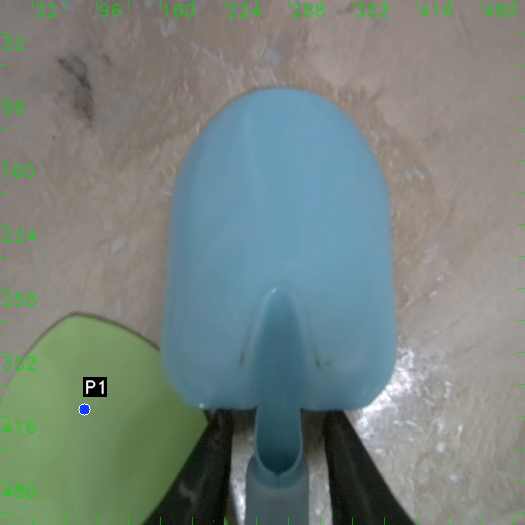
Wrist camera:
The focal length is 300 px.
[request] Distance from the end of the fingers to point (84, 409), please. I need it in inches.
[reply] 2.6
